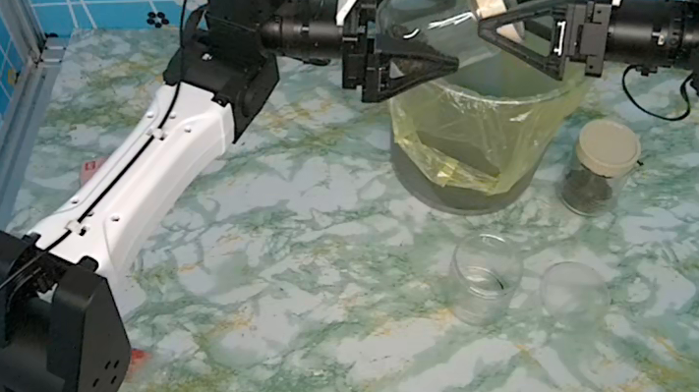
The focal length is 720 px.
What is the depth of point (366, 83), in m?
0.623
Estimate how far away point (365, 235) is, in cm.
100.3
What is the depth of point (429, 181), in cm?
89.6
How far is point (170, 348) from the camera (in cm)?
89.8
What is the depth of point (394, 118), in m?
0.904
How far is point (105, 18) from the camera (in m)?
1.237
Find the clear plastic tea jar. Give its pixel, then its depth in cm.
(486, 266), 96.1 cm
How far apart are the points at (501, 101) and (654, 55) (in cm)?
21.9
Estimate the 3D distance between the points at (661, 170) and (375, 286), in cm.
46.4
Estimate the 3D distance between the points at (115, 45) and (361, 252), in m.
0.563
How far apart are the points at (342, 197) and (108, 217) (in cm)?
56.9
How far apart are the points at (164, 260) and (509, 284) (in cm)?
45.9
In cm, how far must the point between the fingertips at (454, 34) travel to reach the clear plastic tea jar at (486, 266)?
42.2
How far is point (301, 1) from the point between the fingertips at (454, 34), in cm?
14.2
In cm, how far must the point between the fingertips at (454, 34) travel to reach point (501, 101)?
15.9
